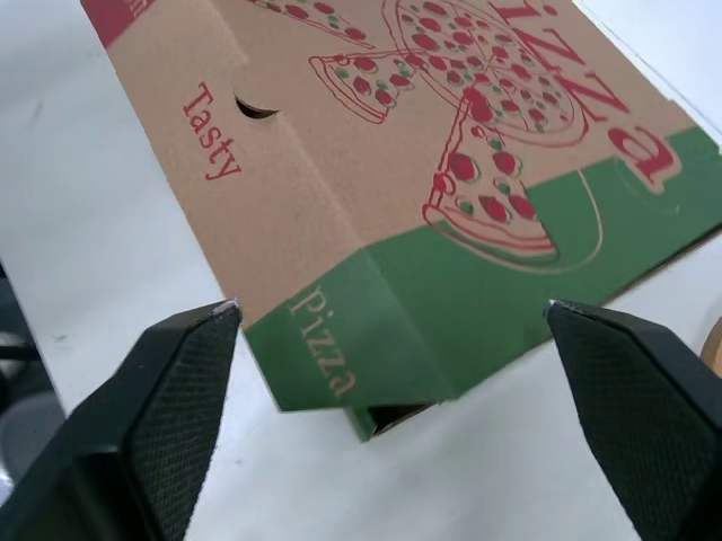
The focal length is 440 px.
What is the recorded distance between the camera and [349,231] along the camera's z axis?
0.11 m

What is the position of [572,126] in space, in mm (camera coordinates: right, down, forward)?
(90, -63, 190)

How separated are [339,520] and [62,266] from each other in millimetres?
176

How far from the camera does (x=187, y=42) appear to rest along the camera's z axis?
14.3cm

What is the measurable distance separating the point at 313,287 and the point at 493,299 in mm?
49

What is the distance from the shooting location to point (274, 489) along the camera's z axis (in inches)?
7.36

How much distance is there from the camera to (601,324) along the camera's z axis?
8.1 cm

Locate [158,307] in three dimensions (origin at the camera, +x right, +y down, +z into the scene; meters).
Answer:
(-0.097, 0.017, 0.210)

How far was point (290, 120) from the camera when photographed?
12.7 centimetres

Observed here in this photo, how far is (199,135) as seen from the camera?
0.438 feet

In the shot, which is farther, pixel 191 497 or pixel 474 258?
pixel 474 258

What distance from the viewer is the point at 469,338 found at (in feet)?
0.36

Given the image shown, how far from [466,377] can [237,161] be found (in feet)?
0.28

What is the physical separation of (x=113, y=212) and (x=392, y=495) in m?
0.19

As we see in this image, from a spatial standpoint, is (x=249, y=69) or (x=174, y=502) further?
(x=249, y=69)

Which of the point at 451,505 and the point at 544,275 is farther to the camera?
the point at 451,505

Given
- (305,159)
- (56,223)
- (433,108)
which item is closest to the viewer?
(305,159)

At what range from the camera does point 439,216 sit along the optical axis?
12.8 centimetres

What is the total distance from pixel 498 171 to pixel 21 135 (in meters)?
0.25

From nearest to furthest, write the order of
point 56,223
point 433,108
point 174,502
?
point 174,502, point 433,108, point 56,223

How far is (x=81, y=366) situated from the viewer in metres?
0.20

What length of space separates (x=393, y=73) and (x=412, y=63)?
0.01 meters

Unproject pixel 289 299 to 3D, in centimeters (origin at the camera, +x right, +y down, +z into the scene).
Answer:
(-1.9, 0.7, 11.3)
